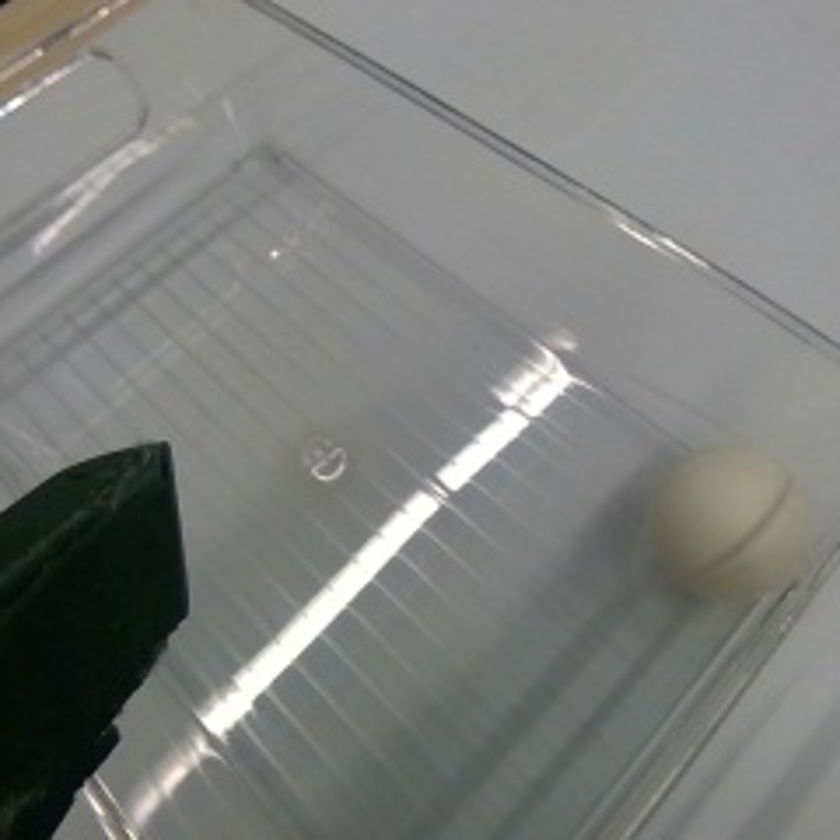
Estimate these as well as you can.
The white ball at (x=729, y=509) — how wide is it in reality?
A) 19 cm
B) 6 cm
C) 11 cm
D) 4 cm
D
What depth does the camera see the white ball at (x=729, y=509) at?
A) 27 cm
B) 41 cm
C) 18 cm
C
